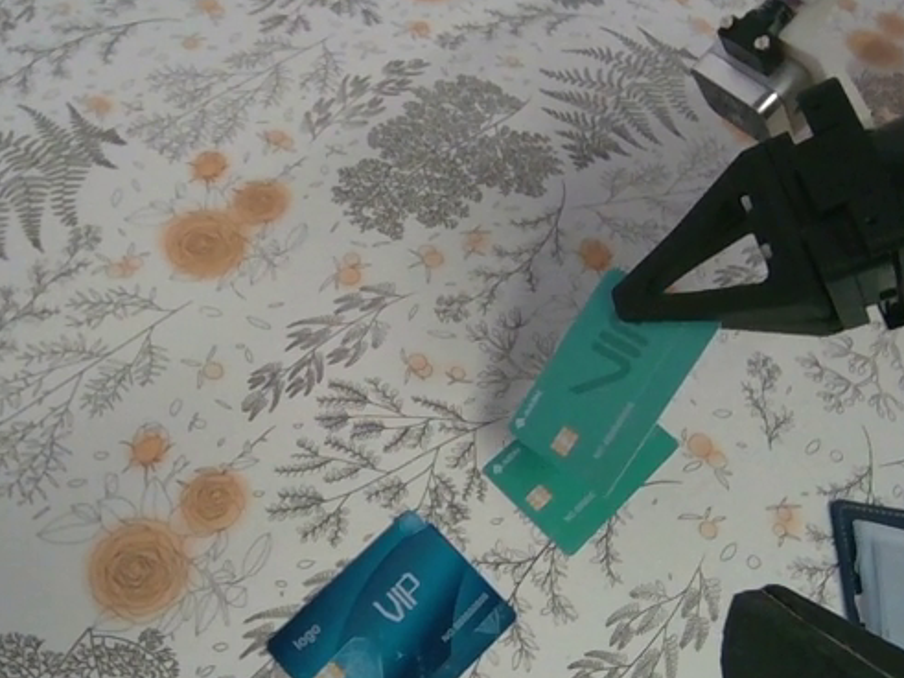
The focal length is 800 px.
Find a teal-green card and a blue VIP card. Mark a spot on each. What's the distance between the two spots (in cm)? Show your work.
Teal-green card: pixel (614, 373), depth ≈ 33.5 cm
Blue VIP card: pixel (407, 616), depth ≈ 32.5 cm
Offset across the image ≈ 13.2 cm
Depth offset = 33.5 - 32.5 = 1.0 cm
Total distance = sqrt(offset across the image^2 + depth offset^2) = sqrt(13.2^2 + 1.0^2) = 13.2 cm
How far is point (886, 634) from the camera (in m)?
0.328
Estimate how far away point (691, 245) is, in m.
0.311
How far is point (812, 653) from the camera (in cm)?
7.7
